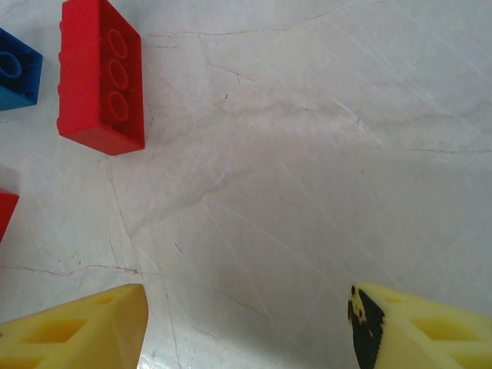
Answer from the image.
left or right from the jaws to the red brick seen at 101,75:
left
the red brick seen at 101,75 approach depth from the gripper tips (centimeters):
6.7
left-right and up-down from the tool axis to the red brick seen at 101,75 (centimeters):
left by 6.2 / up by 5.8
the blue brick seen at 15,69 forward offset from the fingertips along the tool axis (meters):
0.104
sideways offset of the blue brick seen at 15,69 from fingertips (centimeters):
left by 12.4
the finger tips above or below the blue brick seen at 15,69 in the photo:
below
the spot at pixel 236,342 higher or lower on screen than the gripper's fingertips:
lower
